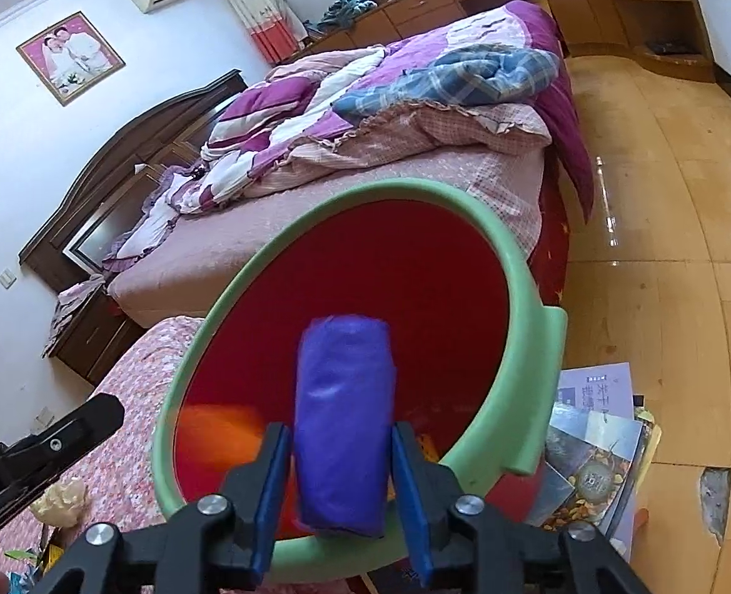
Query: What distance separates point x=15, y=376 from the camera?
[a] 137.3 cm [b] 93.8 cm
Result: [a]
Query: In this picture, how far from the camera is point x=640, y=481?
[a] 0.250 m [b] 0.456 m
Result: [a]
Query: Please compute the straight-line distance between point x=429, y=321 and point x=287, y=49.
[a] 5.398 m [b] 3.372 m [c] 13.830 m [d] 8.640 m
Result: [b]
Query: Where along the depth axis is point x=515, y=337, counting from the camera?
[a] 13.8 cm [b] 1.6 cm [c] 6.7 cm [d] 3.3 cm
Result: [a]
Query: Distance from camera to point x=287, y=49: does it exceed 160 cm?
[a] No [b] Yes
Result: [b]
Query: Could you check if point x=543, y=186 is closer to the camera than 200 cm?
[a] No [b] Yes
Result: [b]
